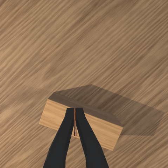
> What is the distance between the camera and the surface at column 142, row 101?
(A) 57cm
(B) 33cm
B
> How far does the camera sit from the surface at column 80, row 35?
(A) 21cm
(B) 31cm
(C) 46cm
B
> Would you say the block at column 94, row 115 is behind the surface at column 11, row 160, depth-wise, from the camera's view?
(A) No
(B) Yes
A
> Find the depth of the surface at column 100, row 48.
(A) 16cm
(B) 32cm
B
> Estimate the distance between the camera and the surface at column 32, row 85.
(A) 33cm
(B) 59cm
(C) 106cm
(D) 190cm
A
